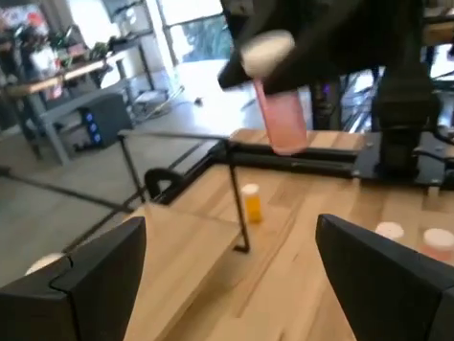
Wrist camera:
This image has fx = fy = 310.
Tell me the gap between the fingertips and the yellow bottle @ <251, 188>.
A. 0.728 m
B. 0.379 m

B. 0.379 m

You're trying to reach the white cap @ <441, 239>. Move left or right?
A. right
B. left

A. right

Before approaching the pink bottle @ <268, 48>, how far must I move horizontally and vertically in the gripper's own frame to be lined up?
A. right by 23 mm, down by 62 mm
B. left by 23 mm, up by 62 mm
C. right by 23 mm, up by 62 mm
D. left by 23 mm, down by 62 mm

C. right by 23 mm, up by 62 mm

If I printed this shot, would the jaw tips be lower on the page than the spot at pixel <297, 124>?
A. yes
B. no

A. yes

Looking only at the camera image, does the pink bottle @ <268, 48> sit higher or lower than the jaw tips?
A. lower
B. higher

B. higher

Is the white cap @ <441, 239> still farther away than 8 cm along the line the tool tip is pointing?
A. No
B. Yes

B. Yes

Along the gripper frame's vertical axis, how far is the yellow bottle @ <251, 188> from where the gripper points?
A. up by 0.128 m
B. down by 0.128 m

B. down by 0.128 m

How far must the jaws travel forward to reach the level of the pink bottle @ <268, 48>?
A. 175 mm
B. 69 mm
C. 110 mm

B. 69 mm

